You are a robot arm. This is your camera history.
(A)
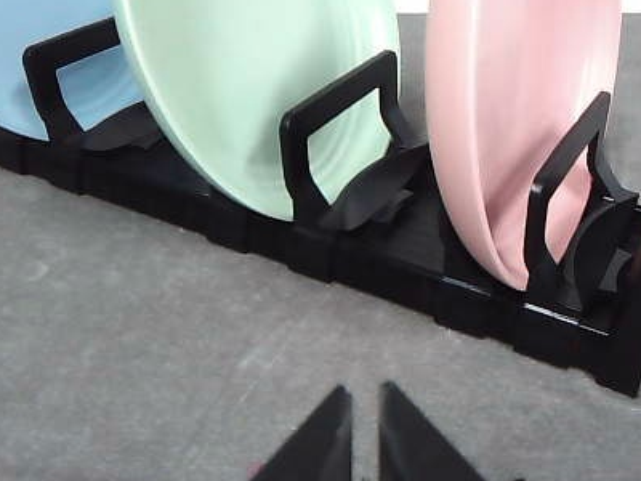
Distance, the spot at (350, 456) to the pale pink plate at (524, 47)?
It comes to 0.279 m.

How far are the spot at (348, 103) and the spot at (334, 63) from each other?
0.061 m

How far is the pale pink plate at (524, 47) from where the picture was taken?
Roughly 0.335 m.

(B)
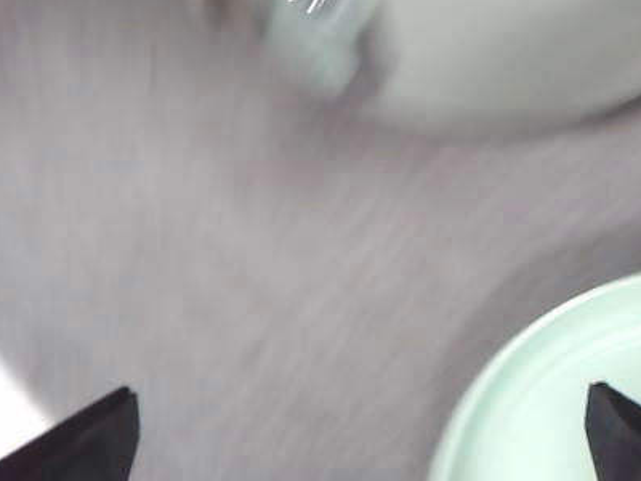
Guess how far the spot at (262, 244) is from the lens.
Around 0.330 m.

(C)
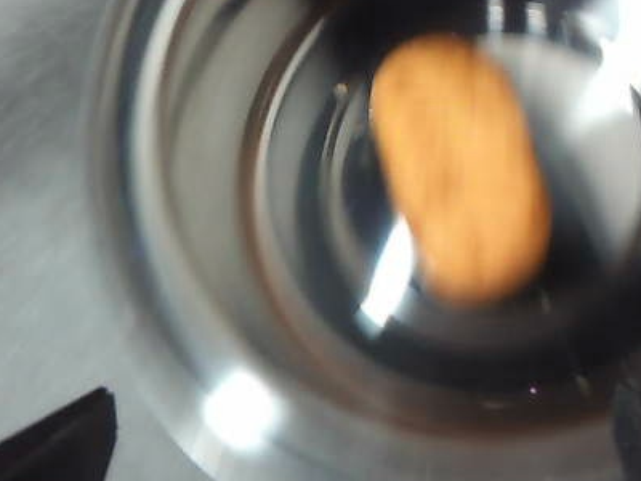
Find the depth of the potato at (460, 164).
The camera is 0.235 m from the potato at (460, 164).

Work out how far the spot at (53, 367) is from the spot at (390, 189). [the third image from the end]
It's about 0.179 m.

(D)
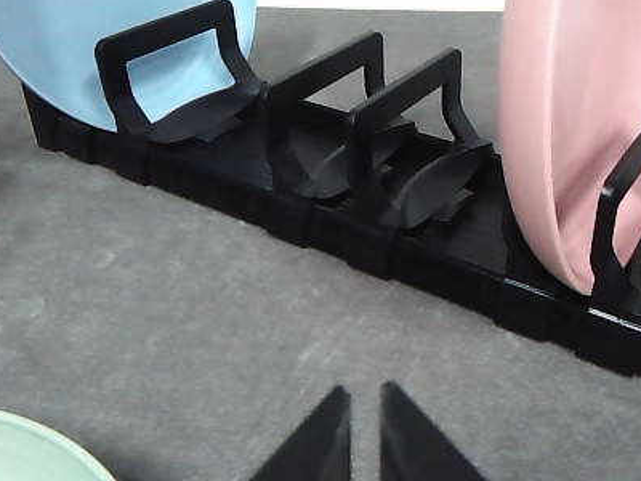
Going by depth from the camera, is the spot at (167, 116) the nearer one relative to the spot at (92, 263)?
No.

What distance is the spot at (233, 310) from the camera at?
It's about 0.328 m away.

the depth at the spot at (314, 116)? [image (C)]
Approximately 0.286 m.

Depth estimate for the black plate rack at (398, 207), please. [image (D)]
Roughly 0.348 m.

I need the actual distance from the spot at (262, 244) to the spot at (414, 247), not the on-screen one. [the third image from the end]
Around 0.070 m.

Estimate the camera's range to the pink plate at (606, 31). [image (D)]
The depth is 0.332 m.

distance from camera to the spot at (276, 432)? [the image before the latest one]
Depth: 0.204 m.

